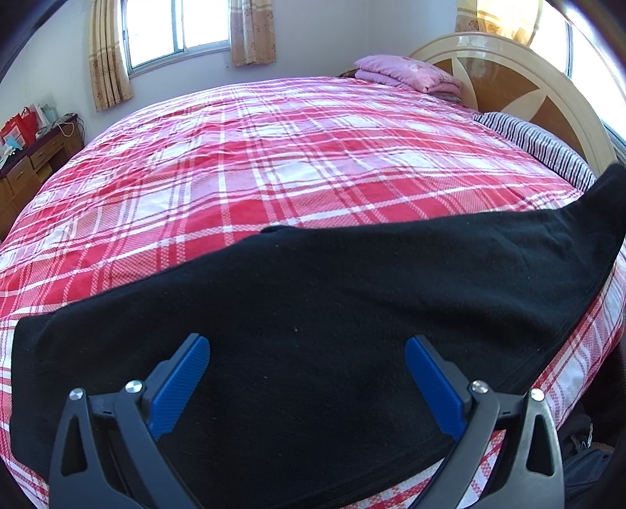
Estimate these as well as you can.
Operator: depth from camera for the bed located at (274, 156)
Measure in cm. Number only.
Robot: 26.1
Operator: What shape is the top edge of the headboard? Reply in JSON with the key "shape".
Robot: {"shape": "curved arch"}
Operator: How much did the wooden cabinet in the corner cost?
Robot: The photo doesn't show what the cabinet cost, so I can't tell.
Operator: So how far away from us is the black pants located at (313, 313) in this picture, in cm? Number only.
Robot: 12.2
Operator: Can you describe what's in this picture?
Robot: Two gripper jaws with blue pads are in front of a piece of black clothing spread on a bed with a red and white plaid cover, in a bedroom with curtained windows.
